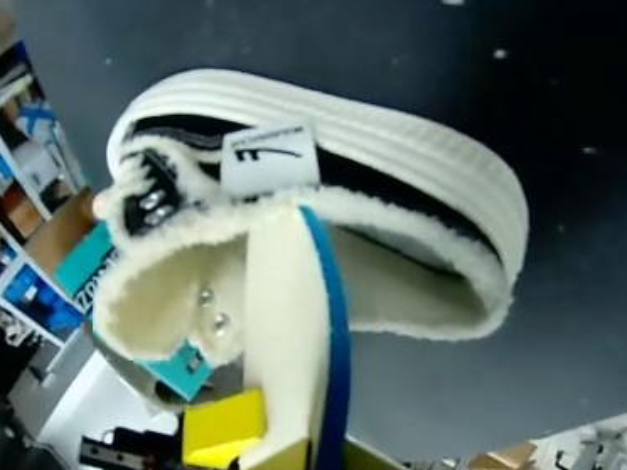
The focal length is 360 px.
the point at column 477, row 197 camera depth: 11.1 centimeters
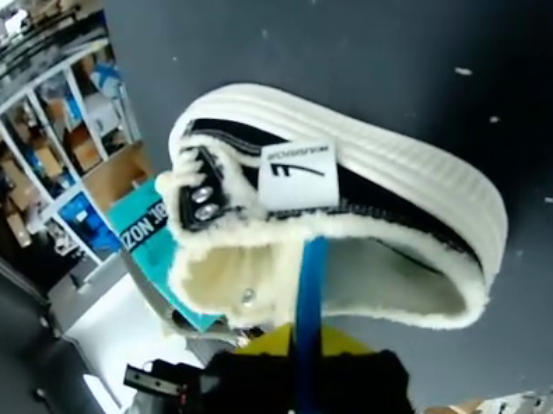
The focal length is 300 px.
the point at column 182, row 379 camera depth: 17.2 centimeters
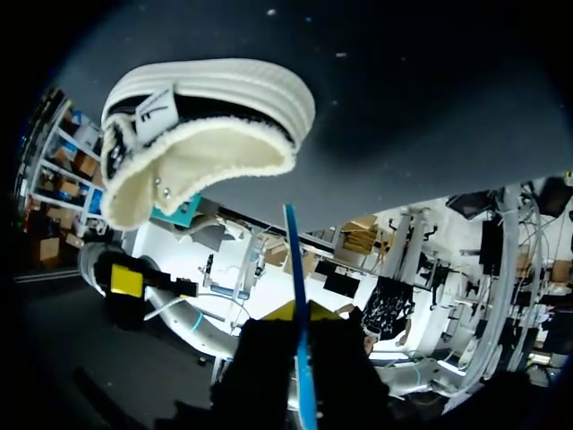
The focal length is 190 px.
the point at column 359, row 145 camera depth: 13.5 centimeters
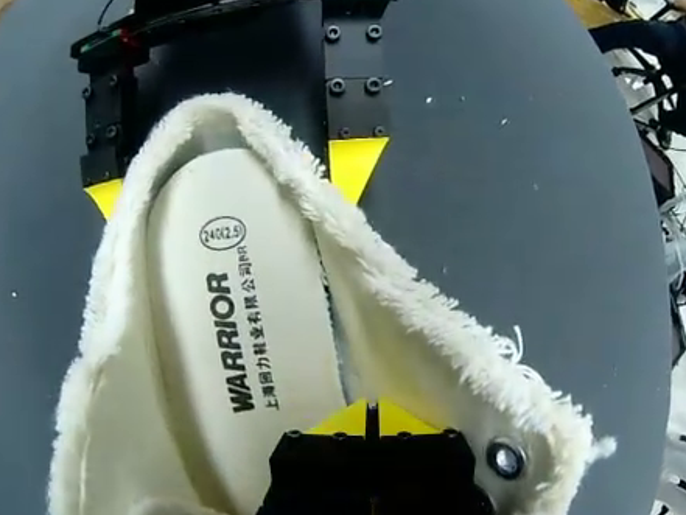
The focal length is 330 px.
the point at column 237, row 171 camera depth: 10.9 centimeters
